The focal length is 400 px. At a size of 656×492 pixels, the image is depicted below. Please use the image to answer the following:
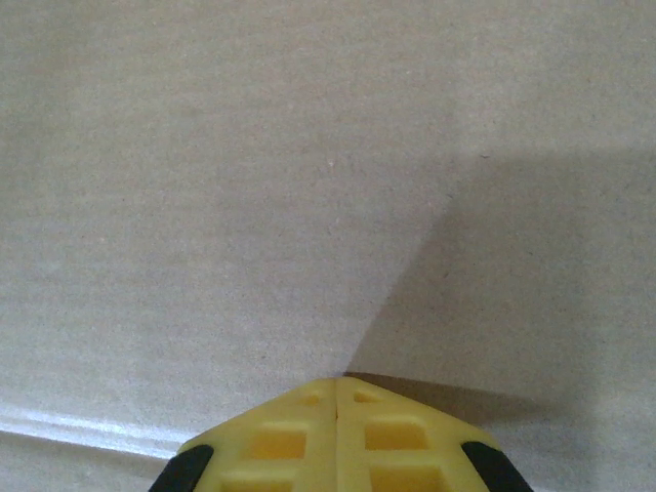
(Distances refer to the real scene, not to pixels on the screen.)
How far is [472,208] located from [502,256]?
0.040ft

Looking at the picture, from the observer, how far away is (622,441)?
78 millimetres

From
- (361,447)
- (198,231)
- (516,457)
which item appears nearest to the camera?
(361,447)

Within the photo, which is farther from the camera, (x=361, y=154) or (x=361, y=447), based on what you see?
(x=361, y=154)

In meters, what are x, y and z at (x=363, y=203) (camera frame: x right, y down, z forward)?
(0.008, -0.010, 0.094)

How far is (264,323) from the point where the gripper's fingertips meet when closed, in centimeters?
2.5

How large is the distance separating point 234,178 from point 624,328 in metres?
0.093

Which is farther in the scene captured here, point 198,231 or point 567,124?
point 198,231

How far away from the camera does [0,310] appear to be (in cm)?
12.8

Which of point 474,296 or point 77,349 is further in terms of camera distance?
point 77,349

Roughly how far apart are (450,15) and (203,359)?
0.338 feet

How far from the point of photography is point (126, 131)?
0.114 m

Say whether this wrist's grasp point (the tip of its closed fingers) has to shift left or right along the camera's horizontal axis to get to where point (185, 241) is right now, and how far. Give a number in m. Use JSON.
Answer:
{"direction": "left", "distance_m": 0.041}

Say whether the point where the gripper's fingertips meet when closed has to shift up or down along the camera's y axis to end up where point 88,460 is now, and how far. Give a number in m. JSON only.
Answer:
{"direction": "down", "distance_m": 0.028}

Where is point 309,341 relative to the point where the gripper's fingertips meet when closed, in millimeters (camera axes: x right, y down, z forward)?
(-7, -12, 4)

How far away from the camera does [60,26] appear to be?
0.122 metres

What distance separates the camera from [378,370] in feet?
0.302

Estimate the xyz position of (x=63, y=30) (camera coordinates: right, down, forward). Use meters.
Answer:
(-0.083, -0.066, 0.122)

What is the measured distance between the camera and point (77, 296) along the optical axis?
0.389ft

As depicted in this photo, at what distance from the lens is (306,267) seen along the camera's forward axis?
0.098 m

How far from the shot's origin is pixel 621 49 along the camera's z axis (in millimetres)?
79

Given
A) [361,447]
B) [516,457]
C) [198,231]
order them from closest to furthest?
1. [361,447]
2. [516,457]
3. [198,231]

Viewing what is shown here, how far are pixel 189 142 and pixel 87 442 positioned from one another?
92 mm

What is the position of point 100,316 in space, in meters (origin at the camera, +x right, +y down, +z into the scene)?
(-0.067, 0.021, 0.116)

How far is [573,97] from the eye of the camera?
0.268 ft

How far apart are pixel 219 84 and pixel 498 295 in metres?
0.087

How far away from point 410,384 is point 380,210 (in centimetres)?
4.0
